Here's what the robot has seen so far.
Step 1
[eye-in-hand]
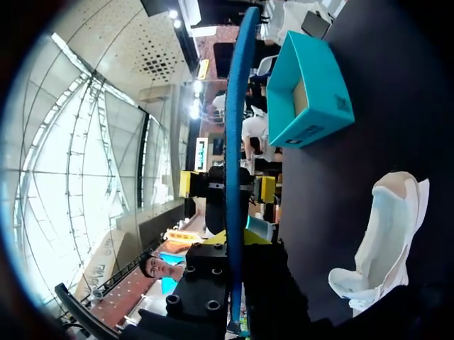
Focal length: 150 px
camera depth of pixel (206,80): 18 feet.
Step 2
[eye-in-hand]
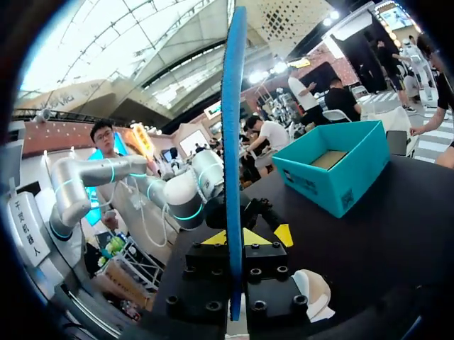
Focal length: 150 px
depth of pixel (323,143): 2 feet.
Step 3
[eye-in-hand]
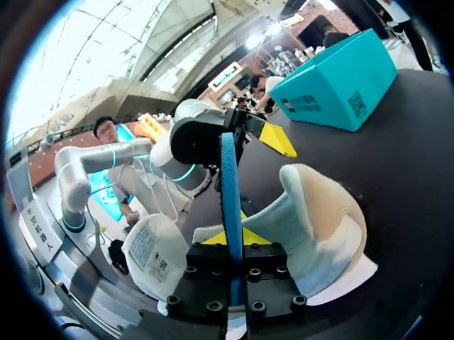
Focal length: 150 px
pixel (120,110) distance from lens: 12 feet.
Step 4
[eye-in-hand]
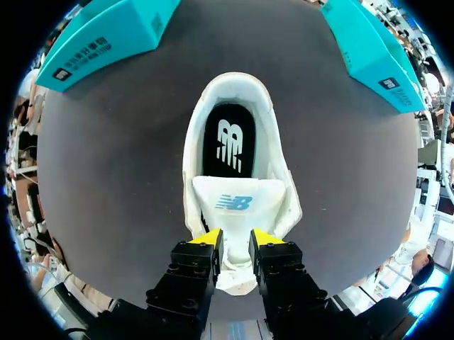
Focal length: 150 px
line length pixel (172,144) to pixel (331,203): 1 foot.
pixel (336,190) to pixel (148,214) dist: 1 foot.
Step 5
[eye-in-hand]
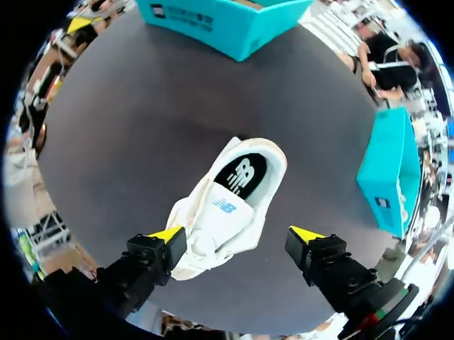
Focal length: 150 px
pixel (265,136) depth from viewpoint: 1 foot.
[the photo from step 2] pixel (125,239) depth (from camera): 5 feet.
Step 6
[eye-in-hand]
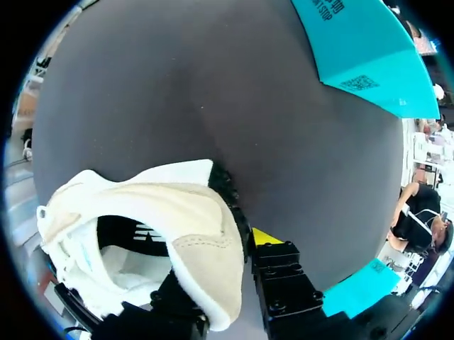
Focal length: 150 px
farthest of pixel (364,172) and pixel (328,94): Pixel (364,172).
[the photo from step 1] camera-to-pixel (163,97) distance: 16 feet.
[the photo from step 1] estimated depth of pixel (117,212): 12 feet.
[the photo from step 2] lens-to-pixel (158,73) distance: 13 feet.
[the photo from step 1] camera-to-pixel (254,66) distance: 5 feet.
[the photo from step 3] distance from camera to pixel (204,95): 21 feet.
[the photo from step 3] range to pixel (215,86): 20 feet.
